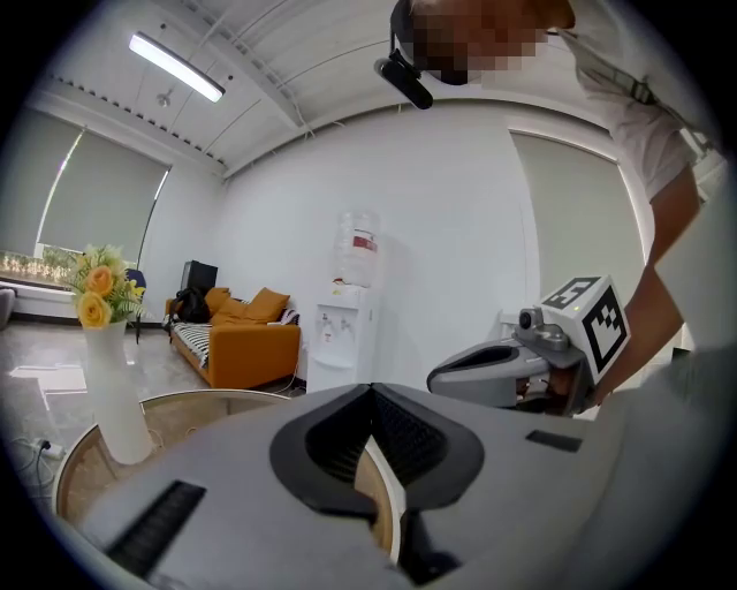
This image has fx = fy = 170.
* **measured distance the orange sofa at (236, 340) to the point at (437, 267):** 1.294 meters.
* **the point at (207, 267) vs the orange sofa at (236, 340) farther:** The point at (207, 267).
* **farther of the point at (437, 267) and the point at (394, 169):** The point at (394, 169).
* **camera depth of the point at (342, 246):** 0.968 meters.
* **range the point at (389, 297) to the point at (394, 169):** 1.035 meters.
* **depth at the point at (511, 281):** 0.865 meters.
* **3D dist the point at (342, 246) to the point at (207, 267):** 2.391 meters.
